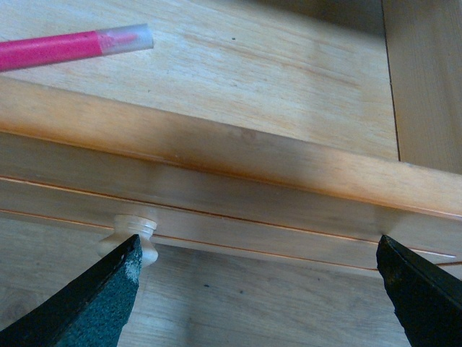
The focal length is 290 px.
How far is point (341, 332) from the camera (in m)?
0.44
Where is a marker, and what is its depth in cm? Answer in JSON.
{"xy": [68, 48], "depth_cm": 17.7}
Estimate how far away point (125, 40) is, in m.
0.19
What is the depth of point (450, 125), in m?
0.17
